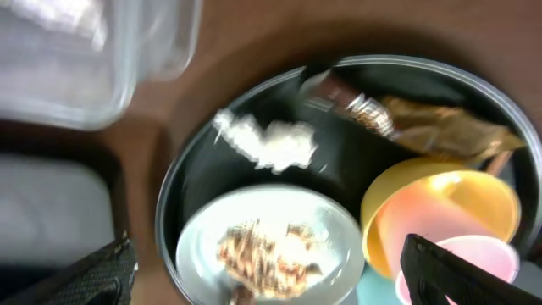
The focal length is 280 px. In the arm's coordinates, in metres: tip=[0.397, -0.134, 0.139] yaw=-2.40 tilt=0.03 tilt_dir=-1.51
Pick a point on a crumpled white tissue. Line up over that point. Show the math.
Crumpled white tissue: at (271, 145)
Going straight down, the gripper lands at: (268, 125)
Offset right in the image ≈ 0.003 m
Offset up in the image ≈ -0.009 m
Image right, in the arm's axes = (cos(yaw), sin(yaw)) = (cos(-2.40), sin(-2.40)) = (-0.737, -0.675)
Image up, in the arm's axes = (-sin(yaw), cos(yaw)) = (0.675, -0.737)
Move = offset right × image right + offset up × image up = 0.003 × (-0.737, -0.675) + (-0.009) × (0.675, -0.737) = (-0.008, 0.005) m
Target = tip + move = (0.397, -0.134) + (-0.008, 0.005) = (0.389, -0.129) m
Length of the move = √((-0.008)² + 0.005²) = 0.009 m
Already lined up (within 0.02 m)? 0.009 < 0.02, so yes
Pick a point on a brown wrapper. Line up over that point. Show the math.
Brown wrapper: at (424, 123)
Going straight down, the gripper lands at: (268, 125)
Offset right in the image ≈ 0.119 m
Offset up in the image ≈ 0.005 m
Image right, in the arm's axes = (cos(yaw), sin(yaw)) = (cos(-2.40), sin(-2.40)) = (-0.737, -0.675)
Image up, in the arm's axes = (-sin(yaw), cos(yaw)) = (0.675, -0.737)
Move = offset right × image right + offset up × image up = 0.119 × (-0.737, -0.675) + 0.005 × (0.675, -0.737) = (-0.084, -0.084) m
Target = tip + move = (0.397, -0.134) + (-0.084, -0.084) = (0.313, -0.218) m
Length of the move = √((-0.084)² + (-0.084)²) = 0.119 m
Already lined up (within 0.02 m)? 0.119 ≥ 0.02, so no
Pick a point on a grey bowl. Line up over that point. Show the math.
Grey bowl: at (271, 249)
Going straight down, the gripper lands at: (268, 125)
Offset right in the image ≈ 0.004 m
Offset up in the image ≈ -0.131 m
Image right, in the arm's axes = (cos(yaw), sin(yaw)) = (cos(-2.40), sin(-2.40)) = (-0.737, -0.675)
Image up, in the arm's axes = (-sin(yaw), cos(yaw)) = (0.675, -0.737)
Move = offset right × image right + offset up × image up = 0.004 × (-0.737, -0.675) + (-0.131) × (0.675, -0.737) = (-0.091, 0.094) m
Target = tip + move = (0.397, -0.134) + (-0.091, 0.094) = (0.306, -0.040) m
Length of the move = √((-0.091)² + 0.094²) = 0.131 m
Already lined up (within 0.02 m)? 0.131 ≥ 0.02, so no
